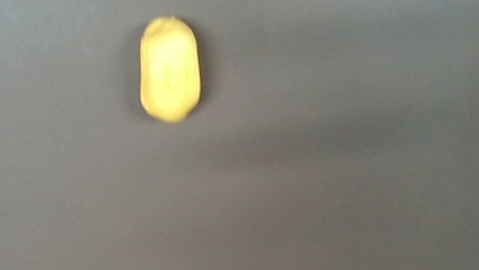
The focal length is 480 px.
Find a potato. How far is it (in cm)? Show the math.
Pixel: (168, 69)
Edge pixels: (170, 16), (170, 123)
Apparent size = 123 - 16 = 107 px
Physical size ≈ 9.2 cm
Depth = focal length * physical size / apparent size = 480 * 9.2 / 107 = 41.3 cm
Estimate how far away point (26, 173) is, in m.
0.483
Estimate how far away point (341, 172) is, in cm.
49.1
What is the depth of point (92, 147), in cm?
47.6
